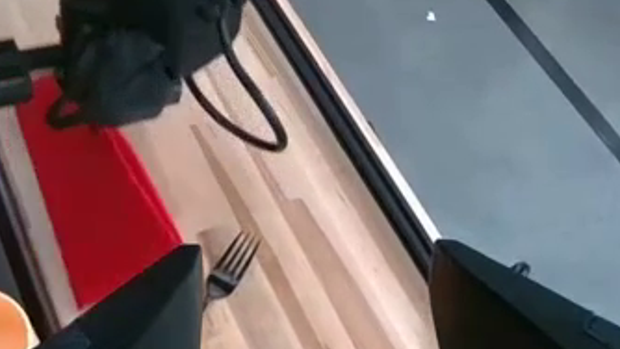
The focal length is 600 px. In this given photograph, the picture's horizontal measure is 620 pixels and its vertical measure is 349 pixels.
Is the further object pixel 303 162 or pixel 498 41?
pixel 498 41

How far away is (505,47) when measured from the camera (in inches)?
81.71

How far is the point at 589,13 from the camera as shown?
2264 mm

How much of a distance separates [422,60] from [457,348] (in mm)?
1933

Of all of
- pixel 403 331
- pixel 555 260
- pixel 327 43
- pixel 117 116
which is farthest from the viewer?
pixel 327 43

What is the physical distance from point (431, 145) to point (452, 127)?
10.6cm

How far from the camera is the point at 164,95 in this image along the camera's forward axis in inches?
16.17

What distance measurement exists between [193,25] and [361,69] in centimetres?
156.2

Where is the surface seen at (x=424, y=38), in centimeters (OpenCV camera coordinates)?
(37.1, -44.9, 201.2)

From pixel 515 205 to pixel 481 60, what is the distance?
526mm

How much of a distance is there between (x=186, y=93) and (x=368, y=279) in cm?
27.2

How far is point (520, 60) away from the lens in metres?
2.061

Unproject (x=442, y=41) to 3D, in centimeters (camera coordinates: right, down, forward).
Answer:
(43.2, -43.8, 202.2)

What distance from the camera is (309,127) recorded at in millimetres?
659

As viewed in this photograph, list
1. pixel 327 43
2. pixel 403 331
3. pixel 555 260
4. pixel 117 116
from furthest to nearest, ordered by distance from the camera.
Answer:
1. pixel 327 43
2. pixel 555 260
3. pixel 403 331
4. pixel 117 116

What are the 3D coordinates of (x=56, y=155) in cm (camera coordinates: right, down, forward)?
(-24.6, -1.9, 56.6)

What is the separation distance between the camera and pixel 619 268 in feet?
5.699

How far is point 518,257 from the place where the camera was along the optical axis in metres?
1.678

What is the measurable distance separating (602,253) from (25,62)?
170.0 cm

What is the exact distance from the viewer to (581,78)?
2.084 m

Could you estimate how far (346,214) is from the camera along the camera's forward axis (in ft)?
2.027

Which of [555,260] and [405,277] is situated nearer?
[405,277]

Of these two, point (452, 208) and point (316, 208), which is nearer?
point (316, 208)
